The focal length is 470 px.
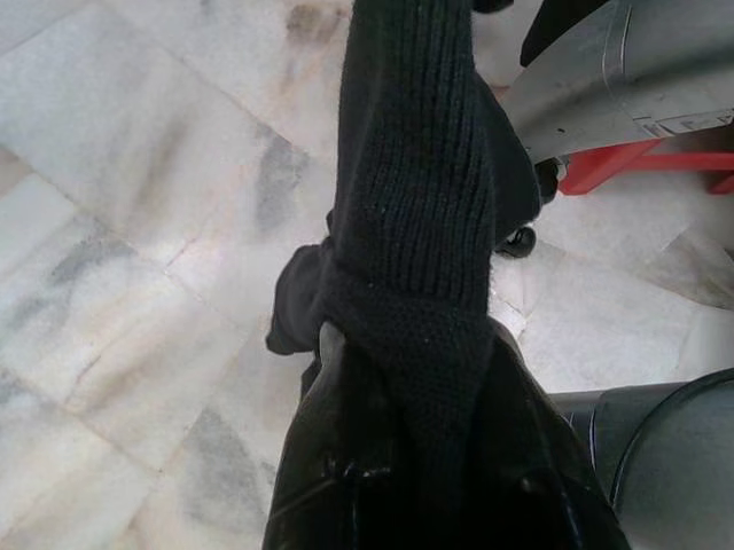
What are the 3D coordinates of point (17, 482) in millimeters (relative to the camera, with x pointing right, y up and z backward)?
(-567, -335, -754)

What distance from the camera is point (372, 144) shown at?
7.0 centimetres

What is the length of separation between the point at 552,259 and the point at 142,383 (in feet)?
2.41

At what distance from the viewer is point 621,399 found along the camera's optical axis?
0.869 ft

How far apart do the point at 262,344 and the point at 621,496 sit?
2.076ft

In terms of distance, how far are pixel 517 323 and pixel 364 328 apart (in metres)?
0.79

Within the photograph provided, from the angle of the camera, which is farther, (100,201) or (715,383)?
(100,201)

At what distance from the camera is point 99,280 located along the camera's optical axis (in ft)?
2.62

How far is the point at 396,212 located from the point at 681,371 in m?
0.94

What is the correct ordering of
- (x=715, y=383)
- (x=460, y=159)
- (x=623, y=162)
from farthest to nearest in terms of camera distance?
1. (x=623, y=162)
2. (x=715, y=383)
3. (x=460, y=159)

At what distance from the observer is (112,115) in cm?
84.3

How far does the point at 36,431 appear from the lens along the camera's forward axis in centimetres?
76.5

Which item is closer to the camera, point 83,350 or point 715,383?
point 715,383

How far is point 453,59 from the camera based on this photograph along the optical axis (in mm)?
63

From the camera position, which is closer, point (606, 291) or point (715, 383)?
point (715, 383)

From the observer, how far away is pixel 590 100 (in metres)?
0.34

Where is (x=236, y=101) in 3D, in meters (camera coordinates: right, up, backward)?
(-0.242, 0.316, -0.848)

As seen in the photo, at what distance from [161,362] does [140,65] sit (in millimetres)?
543

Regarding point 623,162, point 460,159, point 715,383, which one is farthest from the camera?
point 623,162

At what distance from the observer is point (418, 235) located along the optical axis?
0.216ft

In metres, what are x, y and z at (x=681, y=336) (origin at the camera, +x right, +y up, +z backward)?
(0.555, -0.109, -0.827)

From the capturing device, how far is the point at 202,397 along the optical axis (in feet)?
2.54

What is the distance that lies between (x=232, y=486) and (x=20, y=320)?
457mm
